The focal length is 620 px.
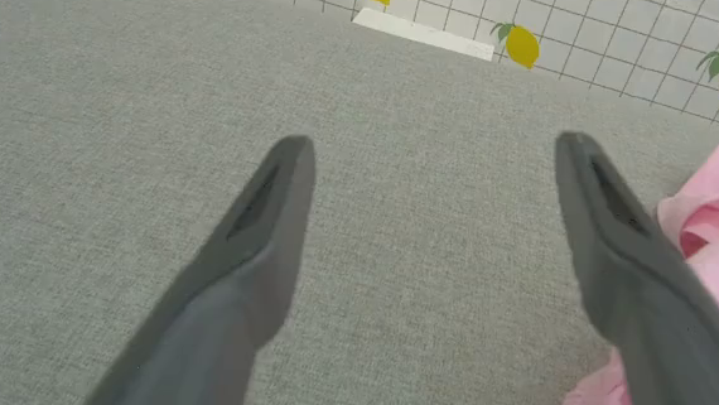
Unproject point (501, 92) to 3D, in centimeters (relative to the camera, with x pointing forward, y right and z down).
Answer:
(40.0, 9.3, -7.3)

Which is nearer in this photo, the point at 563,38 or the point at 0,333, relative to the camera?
the point at 0,333

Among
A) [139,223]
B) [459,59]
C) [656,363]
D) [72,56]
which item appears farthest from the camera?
[459,59]

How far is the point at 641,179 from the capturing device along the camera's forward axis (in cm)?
34.0

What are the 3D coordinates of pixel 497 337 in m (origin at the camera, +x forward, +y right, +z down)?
(0.248, 0.054, 0.052)

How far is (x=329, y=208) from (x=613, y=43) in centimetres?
74.3

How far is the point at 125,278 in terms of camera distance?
0.248 meters

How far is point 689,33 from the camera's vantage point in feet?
2.727

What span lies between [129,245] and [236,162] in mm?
66

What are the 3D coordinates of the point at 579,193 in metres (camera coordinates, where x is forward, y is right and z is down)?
(0.097, 0.035, -0.001)

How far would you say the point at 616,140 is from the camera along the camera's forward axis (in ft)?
1.226

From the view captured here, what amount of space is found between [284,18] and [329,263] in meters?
0.236

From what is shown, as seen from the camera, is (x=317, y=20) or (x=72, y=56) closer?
(x=72, y=56)

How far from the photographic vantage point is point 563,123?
1.247 ft

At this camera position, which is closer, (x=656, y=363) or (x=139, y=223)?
(x=656, y=363)

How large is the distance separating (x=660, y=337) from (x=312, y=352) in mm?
170

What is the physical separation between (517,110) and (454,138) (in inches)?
2.60

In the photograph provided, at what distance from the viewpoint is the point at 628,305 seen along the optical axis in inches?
3.28

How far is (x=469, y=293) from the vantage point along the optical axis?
0.263 meters

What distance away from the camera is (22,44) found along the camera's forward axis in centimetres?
36.6

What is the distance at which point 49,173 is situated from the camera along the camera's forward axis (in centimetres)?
28.4

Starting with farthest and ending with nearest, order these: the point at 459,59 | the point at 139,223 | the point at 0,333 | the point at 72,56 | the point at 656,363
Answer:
the point at 459,59 > the point at 72,56 > the point at 139,223 > the point at 0,333 > the point at 656,363

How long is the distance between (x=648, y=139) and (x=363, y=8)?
645 millimetres
